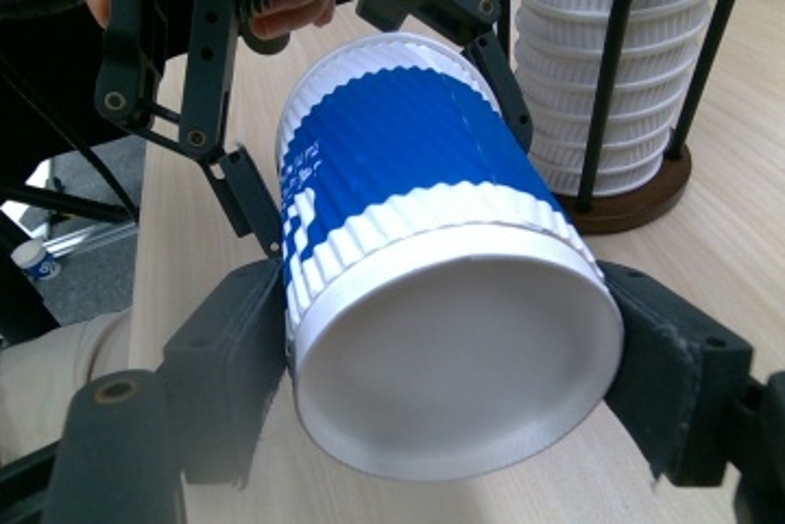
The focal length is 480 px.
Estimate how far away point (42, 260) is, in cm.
121.3
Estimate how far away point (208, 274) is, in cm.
27.3
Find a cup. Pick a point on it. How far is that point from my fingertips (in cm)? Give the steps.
Where the fingertips would meet: at (427, 289), depth ≈ 11.2 cm
Cup: at (456, 319), depth ≈ 7.2 cm
Forward = object depth − fingertip depth = 7.2 − 11.2 = -4.0 cm
Right of the fingertips ≈ 0.1 cm
Down from the fingertips ≈ 0.2 cm
Total distance = √(forward² + right² + down²) = √((-4.0)² + 0.1² + 0.2²) = 4.0 cm
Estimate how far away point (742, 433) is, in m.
0.07
